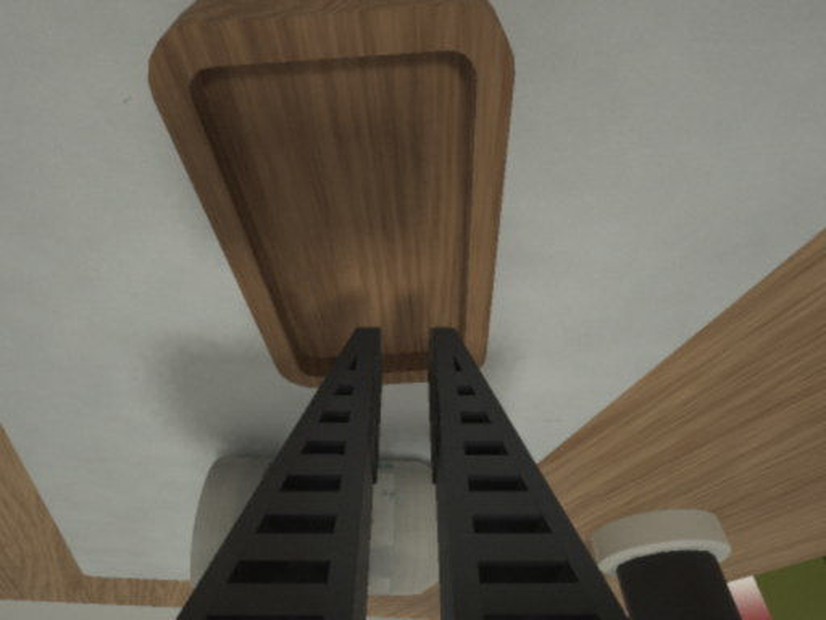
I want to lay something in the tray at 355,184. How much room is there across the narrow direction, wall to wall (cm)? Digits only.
5.5
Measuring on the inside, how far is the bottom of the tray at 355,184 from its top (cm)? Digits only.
0.8
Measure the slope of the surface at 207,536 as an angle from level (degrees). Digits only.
62
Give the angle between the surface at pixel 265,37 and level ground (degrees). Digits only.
0
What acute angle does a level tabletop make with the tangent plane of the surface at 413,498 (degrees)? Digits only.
86
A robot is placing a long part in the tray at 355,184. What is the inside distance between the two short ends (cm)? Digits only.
10.2
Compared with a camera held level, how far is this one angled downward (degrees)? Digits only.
42
